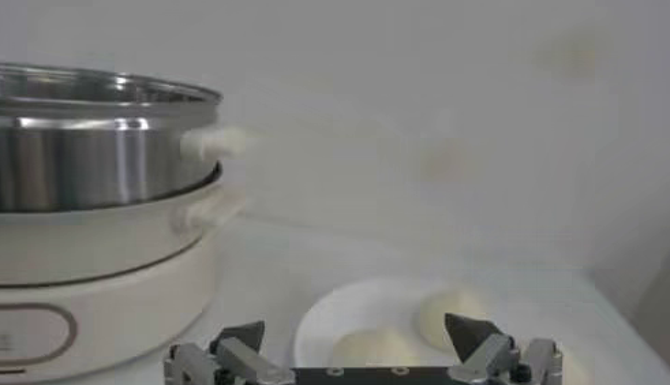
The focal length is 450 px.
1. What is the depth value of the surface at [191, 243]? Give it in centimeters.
About 41.9 cm.
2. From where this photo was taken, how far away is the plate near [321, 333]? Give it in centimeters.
About 45.1 cm.
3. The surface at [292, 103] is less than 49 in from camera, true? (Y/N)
Y.
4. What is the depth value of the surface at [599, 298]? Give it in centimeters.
About 66.9 cm.
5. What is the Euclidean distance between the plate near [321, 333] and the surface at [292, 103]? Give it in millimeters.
About 381 mm.
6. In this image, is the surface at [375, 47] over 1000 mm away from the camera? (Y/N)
N.
